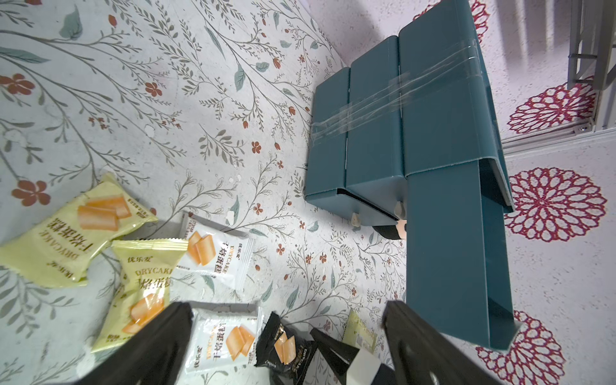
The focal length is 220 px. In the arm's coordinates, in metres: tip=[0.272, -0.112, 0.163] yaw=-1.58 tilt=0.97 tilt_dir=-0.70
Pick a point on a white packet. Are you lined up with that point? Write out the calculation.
White packet: at (225, 329)
Where the gripper would land if it went straight down: (181, 275)
Gap right in the image ~ 0.040 m
Gap up in the image ~ -0.051 m
Image right, in the arm's axes = (cos(yaw), sin(yaw)) = (cos(-1.58), sin(-1.58)) = (-0.009, -1.000)
Image up, in the arm's axes = (-sin(yaw), cos(yaw)) = (1.000, -0.009)
Move = gap right * image right + gap up * image up = 0.040 * (-0.009, -1.000) + (-0.051) * (1.000, -0.009) = (-0.051, -0.040) m
Target = tip + move = (0.272, -0.112) + (-0.051, -0.040) = (0.221, -0.152) m
Distance to move = sqrt((-0.051)**2 + (-0.040)**2) = 0.065 m
Lined up (within 0.02 m)? 0.065 >= 0.02, so no
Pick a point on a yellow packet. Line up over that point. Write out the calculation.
Yellow packet: at (50, 254)
Where the gripper would land if it went straight down: (181, 275)
Gap right in the image ~ -0.089 m
Gap up in the image ~ 0.022 m
Image right, in the arm's axes = (cos(yaw), sin(yaw)) = (cos(-1.58), sin(-1.58)) = (-0.009, -1.000)
Image up, in the arm's axes = (-sin(yaw), cos(yaw)) = (1.000, -0.009)
Move = gap right * image right + gap up * image up = -0.089 * (-0.009, -1.000) + 0.022 * (1.000, -0.009) = (0.023, 0.089) m
Target = tip + move = (0.272, -0.112) + (0.023, 0.089) = (0.295, -0.023) m
Distance to move = sqrt(0.023**2 + 0.089**2) = 0.092 m
Lined up to begin with (within 0.02 m)? 0.092 >= 0.02, so no
